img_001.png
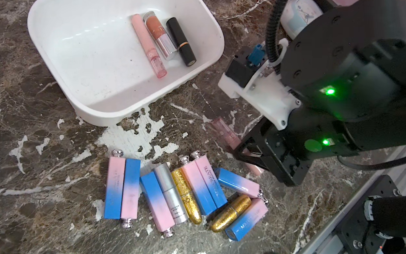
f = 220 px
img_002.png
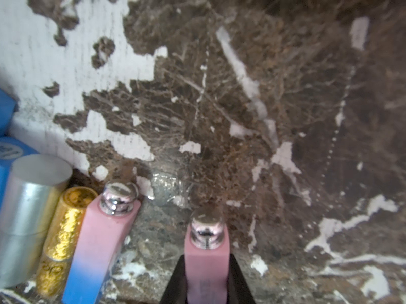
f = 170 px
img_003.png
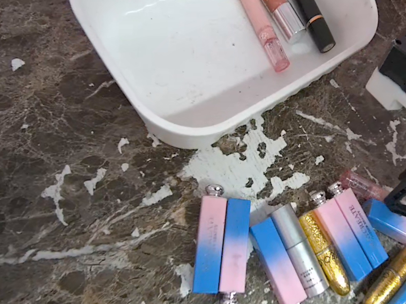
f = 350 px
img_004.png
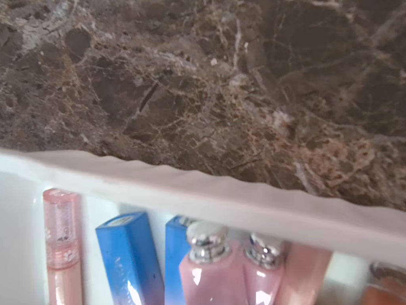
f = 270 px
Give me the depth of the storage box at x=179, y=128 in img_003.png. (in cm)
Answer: 25.1
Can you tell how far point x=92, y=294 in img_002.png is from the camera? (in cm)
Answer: 9.7
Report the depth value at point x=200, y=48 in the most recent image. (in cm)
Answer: 12.7
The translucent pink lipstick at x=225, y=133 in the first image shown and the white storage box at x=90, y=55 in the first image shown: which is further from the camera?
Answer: translucent pink lipstick
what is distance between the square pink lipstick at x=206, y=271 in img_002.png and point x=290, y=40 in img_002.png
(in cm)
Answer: 10.0
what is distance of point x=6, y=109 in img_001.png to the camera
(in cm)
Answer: 22.7
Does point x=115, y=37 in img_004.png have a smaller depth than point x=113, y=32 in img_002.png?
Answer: no
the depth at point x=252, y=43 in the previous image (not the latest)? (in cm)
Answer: 35.3
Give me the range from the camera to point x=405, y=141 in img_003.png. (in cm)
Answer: 34.0
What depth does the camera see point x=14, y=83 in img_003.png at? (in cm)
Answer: 32.1
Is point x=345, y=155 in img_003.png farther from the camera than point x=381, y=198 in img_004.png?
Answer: yes
